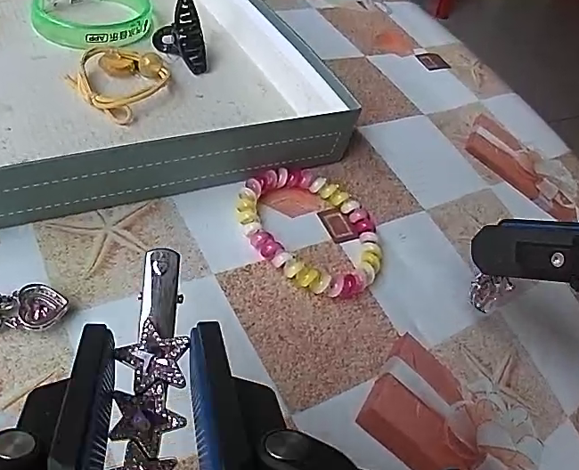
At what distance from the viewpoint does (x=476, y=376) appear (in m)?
0.230

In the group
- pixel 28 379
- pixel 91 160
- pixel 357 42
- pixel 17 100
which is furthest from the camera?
pixel 357 42

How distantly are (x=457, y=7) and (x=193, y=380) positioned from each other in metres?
2.375

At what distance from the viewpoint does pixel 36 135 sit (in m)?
0.233

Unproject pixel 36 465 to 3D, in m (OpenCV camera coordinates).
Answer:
(-0.037, 0.036, 0.072)

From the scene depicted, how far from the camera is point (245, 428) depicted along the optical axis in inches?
3.49

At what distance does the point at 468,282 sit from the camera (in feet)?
0.872

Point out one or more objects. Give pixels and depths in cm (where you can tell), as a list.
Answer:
- heart brooch [26, 306]: 17.9 cm
- star clip [152, 400]: 11.6 cm
- green bangle [88, 13]
- tray [41, 187]: 19.4 cm
- yellow cord [120, 83]

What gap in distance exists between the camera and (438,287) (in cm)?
25.7

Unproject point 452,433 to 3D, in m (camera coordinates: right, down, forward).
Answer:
(0.070, 0.080, 0.209)

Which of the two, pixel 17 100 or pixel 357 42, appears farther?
pixel 357 42

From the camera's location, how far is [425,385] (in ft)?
0.720

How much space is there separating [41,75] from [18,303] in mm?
143

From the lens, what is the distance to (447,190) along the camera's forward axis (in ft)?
1.009

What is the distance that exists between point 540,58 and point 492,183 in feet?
7.172

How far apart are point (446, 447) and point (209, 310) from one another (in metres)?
0.111

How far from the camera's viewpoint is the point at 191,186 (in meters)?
0.242

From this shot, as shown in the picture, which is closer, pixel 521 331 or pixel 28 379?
pixel 28 379
